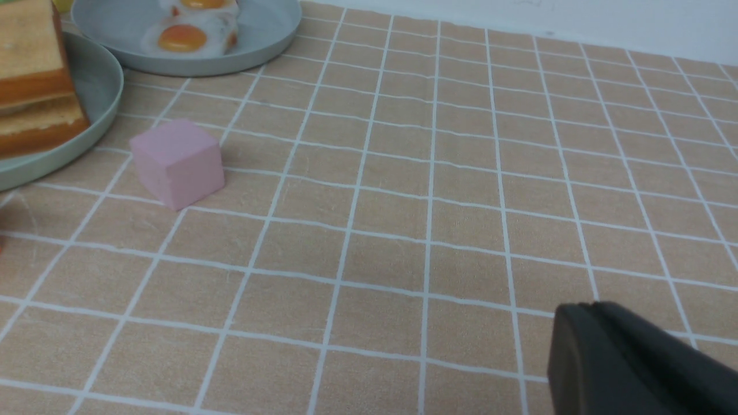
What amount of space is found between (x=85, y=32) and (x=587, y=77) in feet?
1.39

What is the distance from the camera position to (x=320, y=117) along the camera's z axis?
38.9 cm

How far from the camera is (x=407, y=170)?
1.164 feet

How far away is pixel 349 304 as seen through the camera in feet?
0.89

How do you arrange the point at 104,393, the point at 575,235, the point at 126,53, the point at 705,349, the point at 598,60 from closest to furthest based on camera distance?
the point at 104,393, the point at 705,349, the point at 575,235, the point at 126,53, the point at 598,60

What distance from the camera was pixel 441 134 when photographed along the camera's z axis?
1.280 feet

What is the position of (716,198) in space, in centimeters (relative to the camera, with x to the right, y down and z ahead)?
(23.6, -1.3, 36.8)

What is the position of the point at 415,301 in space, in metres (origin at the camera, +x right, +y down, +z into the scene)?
(0.019, 0.045, 0.276)

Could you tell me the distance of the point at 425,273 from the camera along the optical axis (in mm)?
291

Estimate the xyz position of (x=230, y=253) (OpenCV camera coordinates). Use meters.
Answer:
(-0.081, 0.020, 0.286)

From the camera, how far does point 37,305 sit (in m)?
0.25

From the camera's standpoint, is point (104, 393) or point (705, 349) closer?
point (104, 393)

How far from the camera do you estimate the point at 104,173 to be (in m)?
0.32

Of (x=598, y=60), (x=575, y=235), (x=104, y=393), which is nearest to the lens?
(x=104, y=393)

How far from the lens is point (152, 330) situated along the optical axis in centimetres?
24.8

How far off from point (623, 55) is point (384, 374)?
0.44m

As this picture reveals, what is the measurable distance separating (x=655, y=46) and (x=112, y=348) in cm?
54.7

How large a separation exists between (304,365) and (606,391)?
7.06 inches

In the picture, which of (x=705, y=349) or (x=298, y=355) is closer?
(x=298, y=355)

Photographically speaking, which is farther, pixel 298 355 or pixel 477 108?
pixel 477 108

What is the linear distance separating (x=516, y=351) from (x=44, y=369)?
0.22 meters

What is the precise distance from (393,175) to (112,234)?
171 mm

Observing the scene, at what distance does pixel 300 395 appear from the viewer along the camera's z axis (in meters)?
0.23
